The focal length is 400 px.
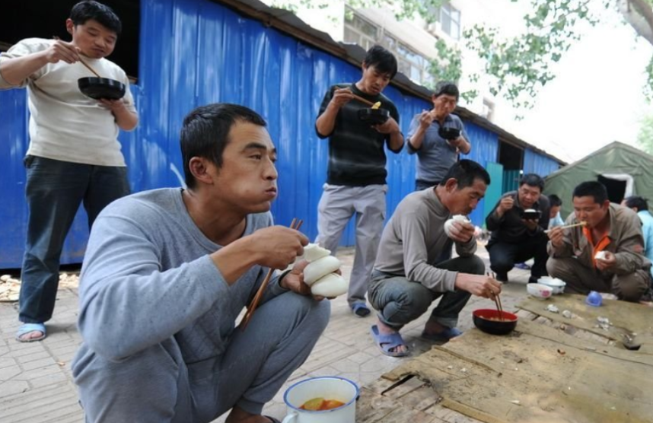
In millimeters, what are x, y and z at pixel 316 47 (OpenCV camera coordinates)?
(-151, -2411, 5841)

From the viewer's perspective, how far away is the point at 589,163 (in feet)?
34.5

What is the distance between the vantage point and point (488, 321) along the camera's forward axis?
2.34 meters

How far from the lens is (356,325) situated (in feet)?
10.6

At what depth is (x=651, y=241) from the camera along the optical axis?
4204 millimetres

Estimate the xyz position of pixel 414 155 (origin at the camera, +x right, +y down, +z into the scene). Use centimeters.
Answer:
(174, -110, 784)

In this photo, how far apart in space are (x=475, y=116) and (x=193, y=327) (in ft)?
30.7

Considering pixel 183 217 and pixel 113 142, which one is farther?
pixel 113 142

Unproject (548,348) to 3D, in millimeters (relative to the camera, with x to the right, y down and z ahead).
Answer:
(1241, 764, 2216)

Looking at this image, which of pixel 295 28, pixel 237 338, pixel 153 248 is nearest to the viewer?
pixel 153 248

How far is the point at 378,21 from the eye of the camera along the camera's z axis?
14.8 metres

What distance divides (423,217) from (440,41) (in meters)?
12.9

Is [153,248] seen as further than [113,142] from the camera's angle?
No

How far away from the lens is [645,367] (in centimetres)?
205

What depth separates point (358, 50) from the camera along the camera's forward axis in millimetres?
5859

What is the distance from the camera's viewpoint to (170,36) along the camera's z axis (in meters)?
4.46

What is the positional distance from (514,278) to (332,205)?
3553 mm

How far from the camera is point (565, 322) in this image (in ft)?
9.07

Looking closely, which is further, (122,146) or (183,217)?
(122,146)

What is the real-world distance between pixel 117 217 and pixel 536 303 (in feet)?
10.0

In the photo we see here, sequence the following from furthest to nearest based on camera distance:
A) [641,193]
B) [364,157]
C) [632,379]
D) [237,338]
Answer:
[641,193] > [364,157] > [632,379] > [237,338]

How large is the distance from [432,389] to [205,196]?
1.24m

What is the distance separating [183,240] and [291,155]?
4404 mm
